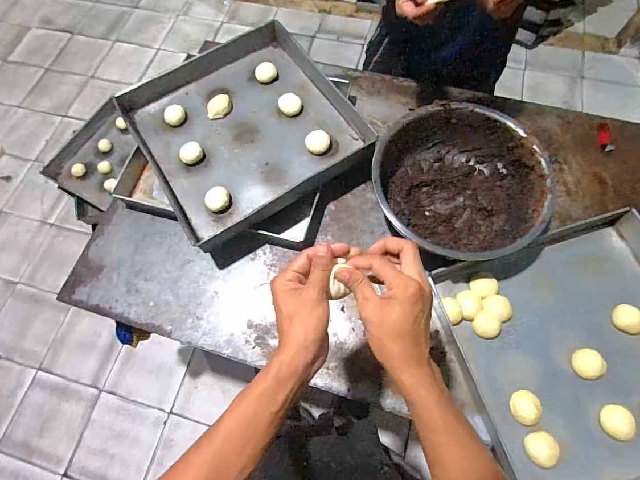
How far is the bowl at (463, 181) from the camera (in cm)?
74.4
